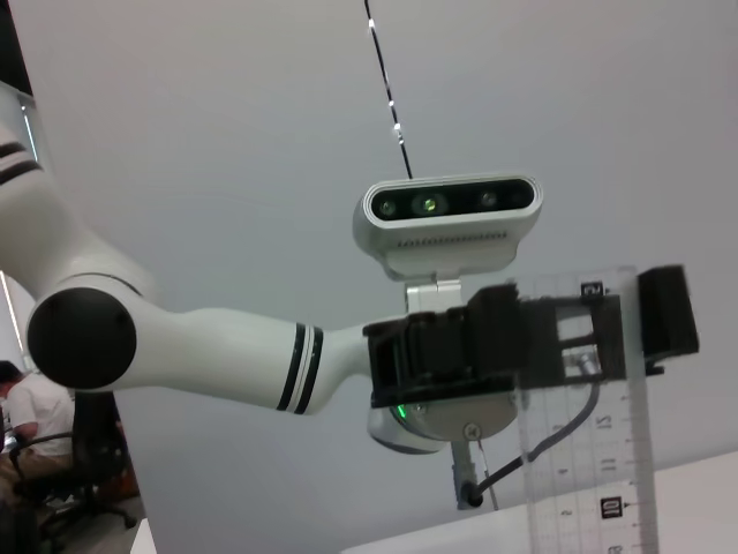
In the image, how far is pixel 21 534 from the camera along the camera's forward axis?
9.316 feet

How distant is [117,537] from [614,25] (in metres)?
3.411

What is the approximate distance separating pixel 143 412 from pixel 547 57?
60.9 centimetres

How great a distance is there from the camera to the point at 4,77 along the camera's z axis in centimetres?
407.0

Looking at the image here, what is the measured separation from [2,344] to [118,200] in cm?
342.5

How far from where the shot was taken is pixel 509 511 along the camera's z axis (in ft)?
2.506

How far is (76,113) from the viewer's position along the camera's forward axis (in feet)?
2.614

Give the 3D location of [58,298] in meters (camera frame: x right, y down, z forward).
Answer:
(-0.199, 0.012, 0.440)

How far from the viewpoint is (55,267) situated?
0.490 metres

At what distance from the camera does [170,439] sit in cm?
80.5

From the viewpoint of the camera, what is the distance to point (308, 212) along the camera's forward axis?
2.615 ft

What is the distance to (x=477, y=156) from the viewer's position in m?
0.794

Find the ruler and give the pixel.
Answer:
(587, 426)

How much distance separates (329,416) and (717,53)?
59.3 cm

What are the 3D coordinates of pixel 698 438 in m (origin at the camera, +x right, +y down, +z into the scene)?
(0.363, 0.180, 0.796)
